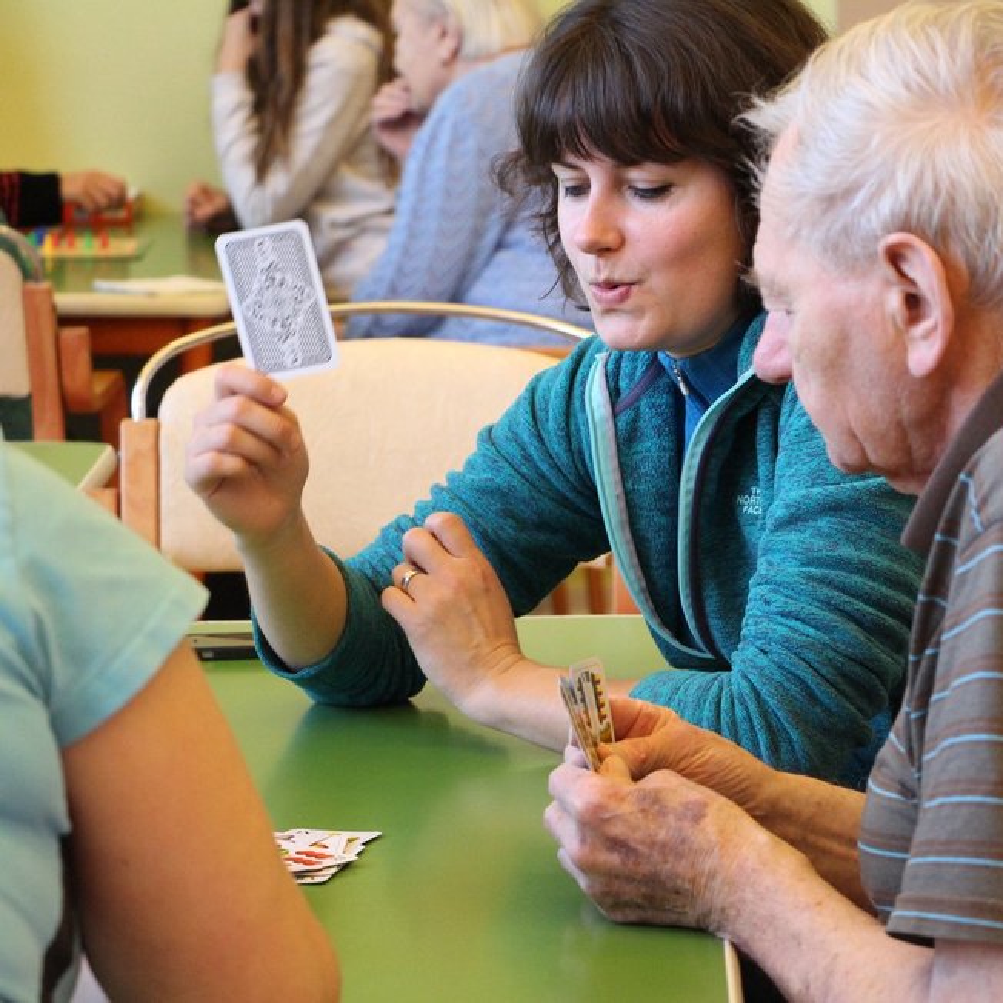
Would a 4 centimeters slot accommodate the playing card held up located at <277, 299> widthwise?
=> no
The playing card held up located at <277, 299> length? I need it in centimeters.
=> 10 centimeters
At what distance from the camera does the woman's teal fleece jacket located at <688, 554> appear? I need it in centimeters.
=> 190 centimeters
